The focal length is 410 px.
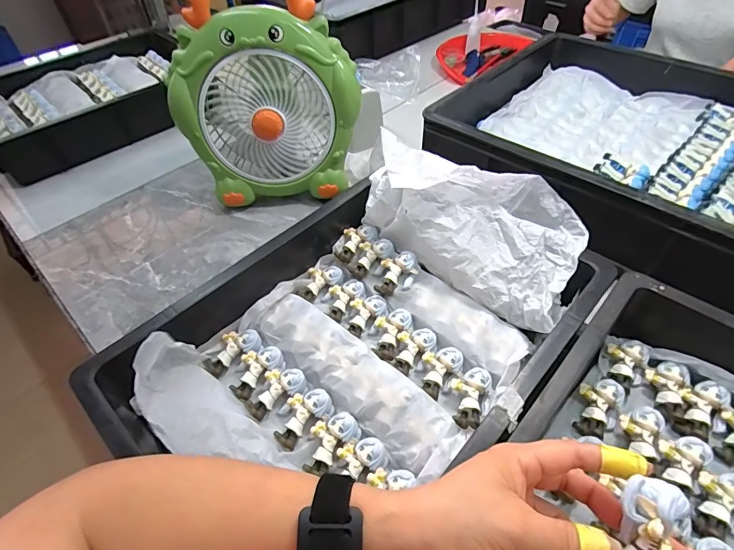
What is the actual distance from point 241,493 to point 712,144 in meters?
0.724

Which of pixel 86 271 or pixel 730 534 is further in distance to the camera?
pixel 86 271

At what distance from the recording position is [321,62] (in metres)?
0.525

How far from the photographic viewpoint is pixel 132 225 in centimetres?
70.8

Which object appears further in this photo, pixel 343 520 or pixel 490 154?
pixel 490 154

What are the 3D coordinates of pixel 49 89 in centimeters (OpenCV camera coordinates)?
(-86.7, -50.6, 110.3)

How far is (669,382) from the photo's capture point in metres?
0.411

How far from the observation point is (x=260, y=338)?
1.546ft

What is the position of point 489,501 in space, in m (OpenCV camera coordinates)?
(0.065, 0.121, 0.220)

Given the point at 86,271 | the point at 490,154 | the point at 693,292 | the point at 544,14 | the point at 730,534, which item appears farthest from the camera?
the point at 544,14

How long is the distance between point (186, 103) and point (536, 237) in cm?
48.0

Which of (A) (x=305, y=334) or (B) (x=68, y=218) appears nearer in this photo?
(A) (x=305, y=334)

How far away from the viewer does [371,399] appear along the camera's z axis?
399 mm

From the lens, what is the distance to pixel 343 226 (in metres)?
0.558

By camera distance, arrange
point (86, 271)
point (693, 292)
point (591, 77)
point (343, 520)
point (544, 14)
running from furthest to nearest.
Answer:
point (544, 14) → point (591, 77) → point (86, 271) → point (693, 292) → point (343, 520)

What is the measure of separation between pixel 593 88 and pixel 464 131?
0.339 metres

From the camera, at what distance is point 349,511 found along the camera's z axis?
0.224 m

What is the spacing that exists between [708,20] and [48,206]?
1496 mm

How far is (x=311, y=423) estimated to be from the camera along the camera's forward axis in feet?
1.315

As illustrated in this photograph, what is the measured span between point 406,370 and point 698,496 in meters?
0.269

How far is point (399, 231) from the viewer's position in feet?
1.654

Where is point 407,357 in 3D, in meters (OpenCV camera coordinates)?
(0.043, 0.088, 0.441)

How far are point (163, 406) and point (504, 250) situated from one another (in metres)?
0.385
